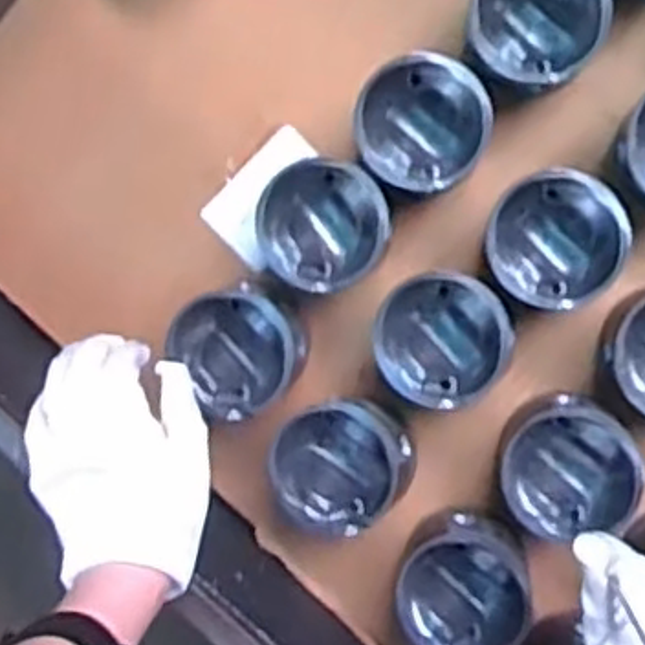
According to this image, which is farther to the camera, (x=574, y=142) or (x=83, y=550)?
(x=574, y=142)

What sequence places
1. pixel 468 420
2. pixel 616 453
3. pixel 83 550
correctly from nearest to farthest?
pixel 83 550 → pixel 616 453 → pixel 468 420

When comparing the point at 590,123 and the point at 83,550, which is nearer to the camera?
the point at 83,550

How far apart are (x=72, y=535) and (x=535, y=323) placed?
33.2 cm

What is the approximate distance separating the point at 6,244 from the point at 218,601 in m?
0.344

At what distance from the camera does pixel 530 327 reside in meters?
0.720

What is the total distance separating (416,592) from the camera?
69.3 centimetres

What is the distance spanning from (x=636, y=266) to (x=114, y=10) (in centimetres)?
40.9

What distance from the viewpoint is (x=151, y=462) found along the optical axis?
610 millimetres

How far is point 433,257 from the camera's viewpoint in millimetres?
752

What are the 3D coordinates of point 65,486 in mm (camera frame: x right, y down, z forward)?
(-145, 92, 600)

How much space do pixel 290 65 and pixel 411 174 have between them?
134mm

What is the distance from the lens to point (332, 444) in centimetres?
72.6

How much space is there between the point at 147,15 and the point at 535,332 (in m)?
0.354

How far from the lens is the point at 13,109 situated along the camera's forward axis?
788 millimetres

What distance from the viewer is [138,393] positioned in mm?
620

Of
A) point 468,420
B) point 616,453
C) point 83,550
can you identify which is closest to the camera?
point 83,550

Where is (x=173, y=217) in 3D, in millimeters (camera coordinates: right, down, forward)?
(-108, -76, 764)

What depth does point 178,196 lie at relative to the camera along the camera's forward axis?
0.764 m

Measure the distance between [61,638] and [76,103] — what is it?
1.376 ft

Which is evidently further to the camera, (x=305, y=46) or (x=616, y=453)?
(x=305, y=46)

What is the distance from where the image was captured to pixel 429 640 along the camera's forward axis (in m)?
0.672

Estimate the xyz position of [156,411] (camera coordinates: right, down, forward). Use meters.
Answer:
(-0.096, 0.052, 0.618)
